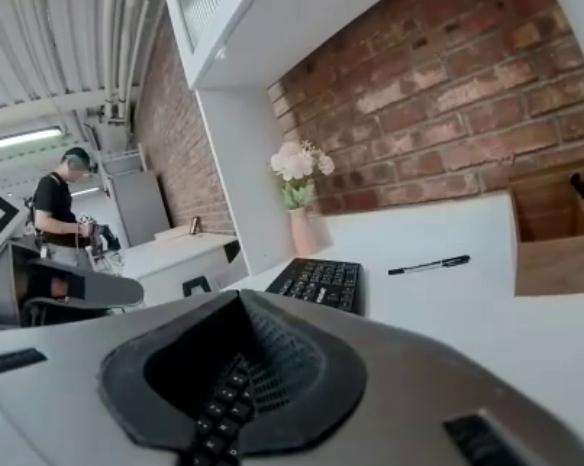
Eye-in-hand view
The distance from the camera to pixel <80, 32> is 898 mm.
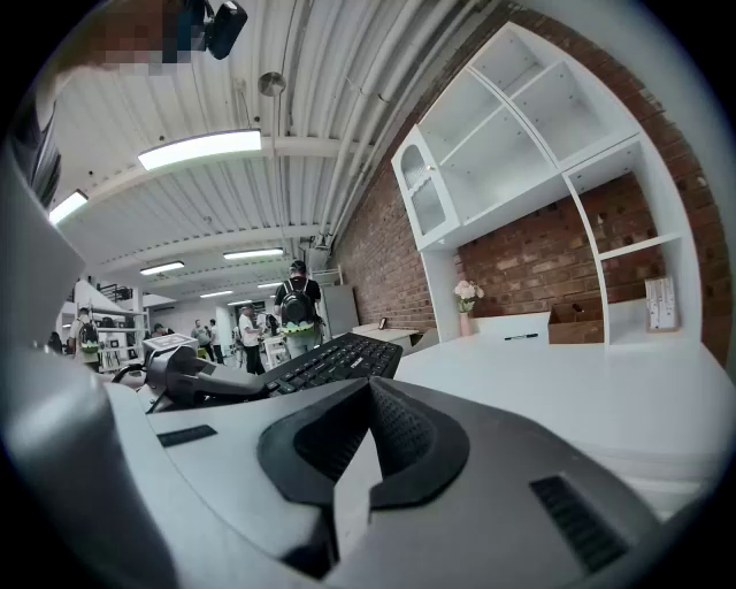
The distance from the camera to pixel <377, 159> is 1699 mm.
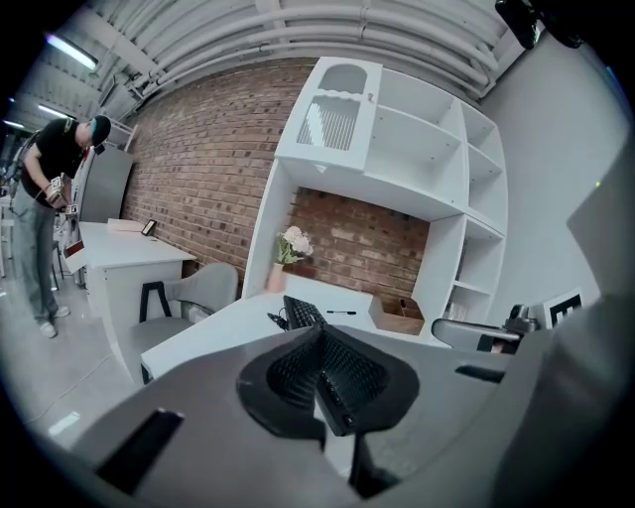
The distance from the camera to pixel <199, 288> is 725 mm.
